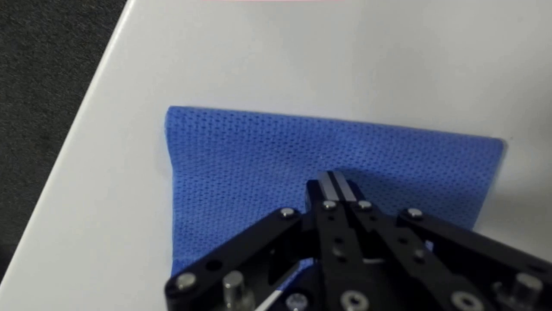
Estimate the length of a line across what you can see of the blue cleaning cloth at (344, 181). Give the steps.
Actual span: about 19.3 cm
Opposite edges: (172, 190), (494, 174)
Span in the image = sqrt((494 - 172)^2 + (190 - 174)^2) = 322 px
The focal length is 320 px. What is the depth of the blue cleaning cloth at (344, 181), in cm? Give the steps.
Depth = focal length * actual span / span in the image = 320 * 19.3 / 322 = 19.2 cm
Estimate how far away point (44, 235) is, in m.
0.212
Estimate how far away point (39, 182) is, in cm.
133.5
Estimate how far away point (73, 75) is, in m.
1.151
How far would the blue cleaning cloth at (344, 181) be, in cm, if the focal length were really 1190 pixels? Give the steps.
Depth = focal length * actual span / span in the image = 1190 * 19.3 / 322 = 71.3 cm
